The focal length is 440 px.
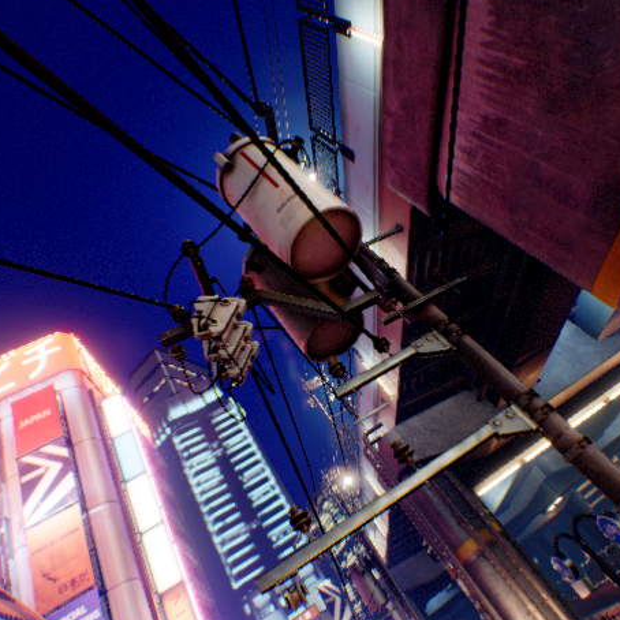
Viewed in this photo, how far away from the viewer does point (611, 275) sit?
4.81m

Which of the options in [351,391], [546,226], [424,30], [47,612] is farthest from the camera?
[47,612]

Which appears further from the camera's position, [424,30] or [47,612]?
[47,612]

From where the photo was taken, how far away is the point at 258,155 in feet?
14.7

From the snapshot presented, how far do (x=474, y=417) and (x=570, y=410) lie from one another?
4477 millimetres

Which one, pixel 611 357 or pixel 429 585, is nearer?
pixel 611 357

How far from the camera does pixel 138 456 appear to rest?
2744cm

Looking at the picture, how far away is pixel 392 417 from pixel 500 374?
1252 centimetres

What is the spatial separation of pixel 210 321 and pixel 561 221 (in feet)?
13.8

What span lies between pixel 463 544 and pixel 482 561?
2.27 ft

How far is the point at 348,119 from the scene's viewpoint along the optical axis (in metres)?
9.65

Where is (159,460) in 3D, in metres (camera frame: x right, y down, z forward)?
(-13.58, 13.77, 39.78)

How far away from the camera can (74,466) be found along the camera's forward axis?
2559 cm

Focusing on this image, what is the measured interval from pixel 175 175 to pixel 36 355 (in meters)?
35.7

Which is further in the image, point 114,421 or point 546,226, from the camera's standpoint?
point 114,421

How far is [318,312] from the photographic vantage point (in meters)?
4.27

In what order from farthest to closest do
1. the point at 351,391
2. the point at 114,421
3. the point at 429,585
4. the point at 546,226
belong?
the point at 429,585 > the point at 114,421 > the point at 546,226 > the point at 351,391

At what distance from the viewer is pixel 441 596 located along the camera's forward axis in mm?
51089

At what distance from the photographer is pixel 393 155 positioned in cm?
737

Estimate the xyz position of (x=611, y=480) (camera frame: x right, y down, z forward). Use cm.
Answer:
(203, 115, 281)

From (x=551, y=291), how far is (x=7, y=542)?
1035 inches

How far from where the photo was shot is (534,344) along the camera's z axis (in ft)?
44.6

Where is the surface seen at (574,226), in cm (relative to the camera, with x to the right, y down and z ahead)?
(308, -97, 497)
